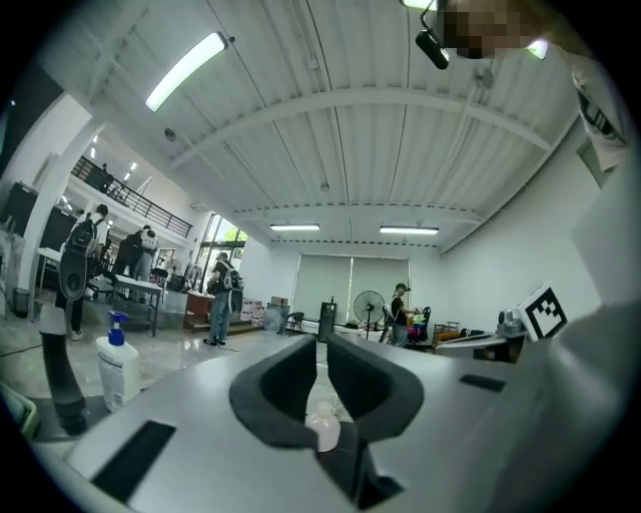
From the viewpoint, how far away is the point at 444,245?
3710 mm

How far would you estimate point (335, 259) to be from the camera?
498.3cm

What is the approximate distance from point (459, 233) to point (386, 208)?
220.1 cm

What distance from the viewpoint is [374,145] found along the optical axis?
1617 mm

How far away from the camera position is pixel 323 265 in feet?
16.419

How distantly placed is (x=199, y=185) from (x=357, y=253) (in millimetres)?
4547

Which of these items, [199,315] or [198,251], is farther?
[198,251]

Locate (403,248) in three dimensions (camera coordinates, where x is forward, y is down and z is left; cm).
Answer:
(440.1, -27.9, -259.2)

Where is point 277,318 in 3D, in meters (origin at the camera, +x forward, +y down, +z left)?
(4.228, 1.788, 1.256)

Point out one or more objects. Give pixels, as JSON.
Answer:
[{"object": "bottle", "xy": [118, 366]}]

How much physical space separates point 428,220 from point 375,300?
2261mm

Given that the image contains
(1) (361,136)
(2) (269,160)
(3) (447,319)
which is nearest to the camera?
(1) (361,136)

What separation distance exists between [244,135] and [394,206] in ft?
9.093

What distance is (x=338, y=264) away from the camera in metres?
4.919

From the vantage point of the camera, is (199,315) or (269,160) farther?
(199,315)

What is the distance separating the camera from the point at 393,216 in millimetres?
2783

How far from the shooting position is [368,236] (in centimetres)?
423.1

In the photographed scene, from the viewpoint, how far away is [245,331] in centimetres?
350.4
